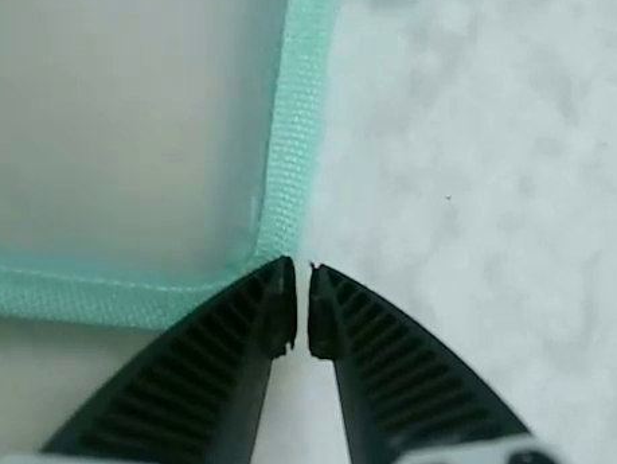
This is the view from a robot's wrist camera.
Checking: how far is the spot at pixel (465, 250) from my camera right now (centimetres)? approximately 14.1 centimetres
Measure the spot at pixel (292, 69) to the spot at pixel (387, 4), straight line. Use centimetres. approximately 2.8 centimetres
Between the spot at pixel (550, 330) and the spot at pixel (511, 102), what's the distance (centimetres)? approximately 5.5 centimetres
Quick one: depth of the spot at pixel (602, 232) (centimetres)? approximately 14.1 centimetres
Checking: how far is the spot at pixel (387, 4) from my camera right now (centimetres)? approximately 14.3 centimetres
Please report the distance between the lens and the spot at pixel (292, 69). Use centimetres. approximately 14.0 centimetres
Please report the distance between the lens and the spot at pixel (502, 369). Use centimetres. approximately 13.9 centimetres
